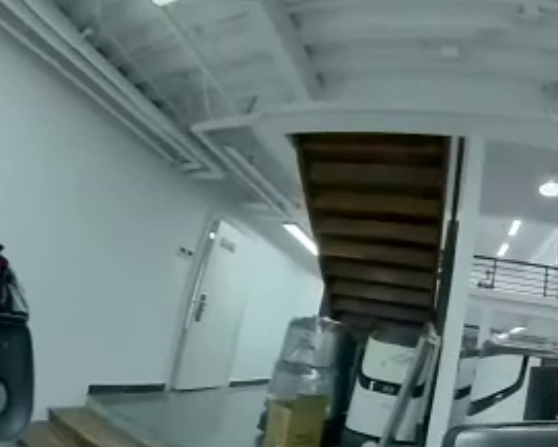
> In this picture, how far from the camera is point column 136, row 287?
2.97 metres
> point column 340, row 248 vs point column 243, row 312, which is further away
Point column 243, row 312
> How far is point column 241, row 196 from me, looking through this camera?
4.23 metres
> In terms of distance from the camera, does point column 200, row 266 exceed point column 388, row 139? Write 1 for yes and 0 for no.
1
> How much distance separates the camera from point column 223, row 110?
2.85 metres
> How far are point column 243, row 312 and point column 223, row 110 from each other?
2.55 metres
